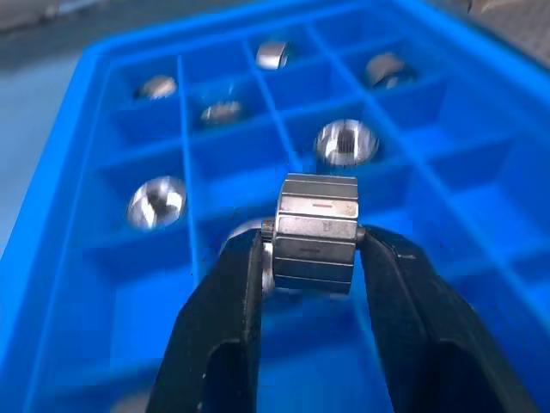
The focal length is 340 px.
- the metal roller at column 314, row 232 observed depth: 9.8 centimetres
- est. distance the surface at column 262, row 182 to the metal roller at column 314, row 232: 9.5 centimetres
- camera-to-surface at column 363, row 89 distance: 19.5 centimetres
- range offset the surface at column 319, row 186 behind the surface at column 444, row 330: 4.5 centimetres
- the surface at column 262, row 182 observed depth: 18.9 centimetres
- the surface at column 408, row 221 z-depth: 16.0 centimetres
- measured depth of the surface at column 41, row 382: 9.7 centimetres
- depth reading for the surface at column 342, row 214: 10.0 centimetres
